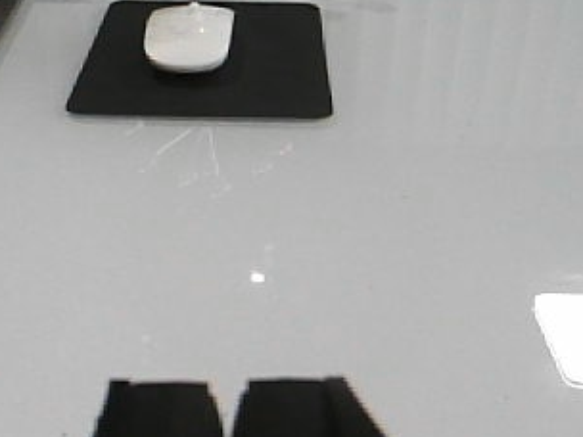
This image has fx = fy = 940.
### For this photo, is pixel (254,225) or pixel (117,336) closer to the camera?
Pixel (117,336).

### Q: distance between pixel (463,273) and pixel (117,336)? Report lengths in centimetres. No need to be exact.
16cm.

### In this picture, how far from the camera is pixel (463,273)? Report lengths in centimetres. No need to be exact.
44cm.

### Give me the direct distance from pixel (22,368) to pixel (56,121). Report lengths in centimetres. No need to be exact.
22cm.

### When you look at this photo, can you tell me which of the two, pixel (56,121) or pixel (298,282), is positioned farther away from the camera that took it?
Pixel (56,121).

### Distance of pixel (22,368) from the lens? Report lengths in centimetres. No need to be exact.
37cm.

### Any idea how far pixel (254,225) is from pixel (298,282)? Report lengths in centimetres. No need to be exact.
5cm.

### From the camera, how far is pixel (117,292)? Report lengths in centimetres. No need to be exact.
41cm.

